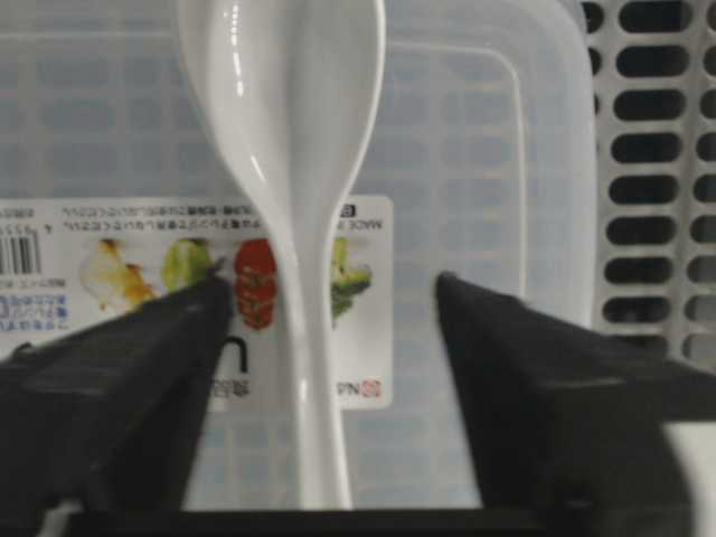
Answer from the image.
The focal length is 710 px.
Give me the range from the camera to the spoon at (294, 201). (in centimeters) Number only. 16.1
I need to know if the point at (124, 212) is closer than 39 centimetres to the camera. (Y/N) Y.
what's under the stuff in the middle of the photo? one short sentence it's over a translucent plastic container with a printed label.
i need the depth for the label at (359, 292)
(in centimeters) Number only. 17.3
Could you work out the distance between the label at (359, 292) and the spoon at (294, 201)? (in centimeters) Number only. 2.8
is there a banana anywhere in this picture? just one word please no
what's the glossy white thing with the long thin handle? a spoon
